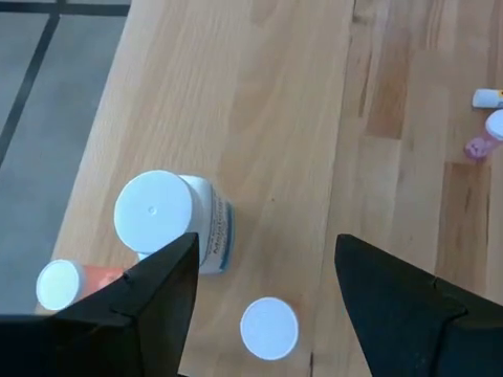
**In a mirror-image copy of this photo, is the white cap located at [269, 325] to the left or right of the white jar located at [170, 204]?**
left

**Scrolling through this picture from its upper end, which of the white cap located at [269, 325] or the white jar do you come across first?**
the white jar

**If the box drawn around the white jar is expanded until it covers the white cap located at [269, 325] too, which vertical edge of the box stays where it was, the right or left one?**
left

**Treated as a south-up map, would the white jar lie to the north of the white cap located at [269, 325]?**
no

